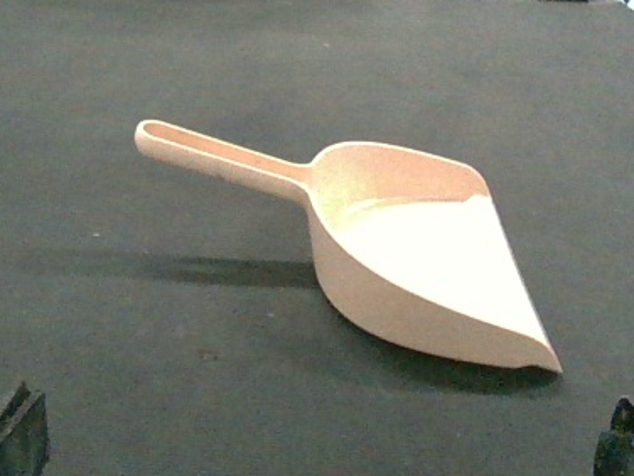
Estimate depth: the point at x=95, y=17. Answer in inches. 44.0 inches
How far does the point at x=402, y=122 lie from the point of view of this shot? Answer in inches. 30.9 inches
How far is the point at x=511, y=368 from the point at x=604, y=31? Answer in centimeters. 105.0 centimeters
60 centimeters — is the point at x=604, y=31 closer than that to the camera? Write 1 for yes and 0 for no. 0
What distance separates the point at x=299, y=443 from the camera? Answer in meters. 0.355 meters
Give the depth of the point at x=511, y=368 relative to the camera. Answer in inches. 16.5 inches
